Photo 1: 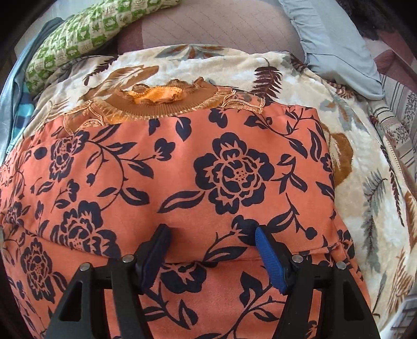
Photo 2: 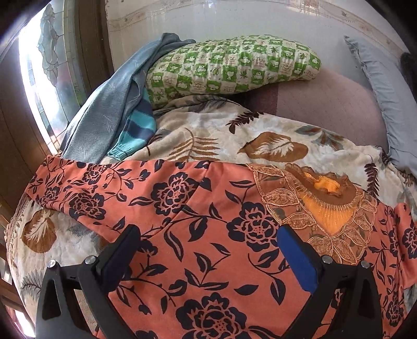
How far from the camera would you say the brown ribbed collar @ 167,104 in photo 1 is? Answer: approx. 177 mm
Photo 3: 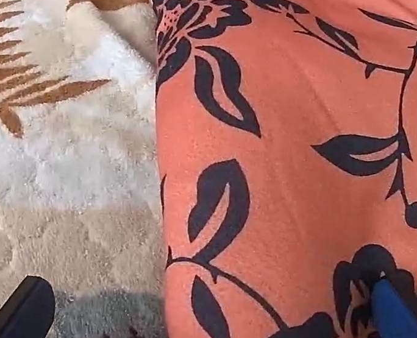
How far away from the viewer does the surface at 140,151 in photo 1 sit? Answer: approx. 140 mm
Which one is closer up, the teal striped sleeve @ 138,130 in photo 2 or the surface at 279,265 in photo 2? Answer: the surface at 279,265 in photo 2
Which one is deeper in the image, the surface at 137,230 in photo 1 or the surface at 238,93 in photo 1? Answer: the surface at 238,93 in photo 1
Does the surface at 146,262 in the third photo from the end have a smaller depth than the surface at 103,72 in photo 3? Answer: yep
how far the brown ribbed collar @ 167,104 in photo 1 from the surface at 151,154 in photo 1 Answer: approx. 80 mm
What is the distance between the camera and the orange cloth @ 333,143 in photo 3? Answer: approx. 108 mm
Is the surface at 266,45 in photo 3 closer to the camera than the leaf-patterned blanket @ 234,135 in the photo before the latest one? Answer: yep
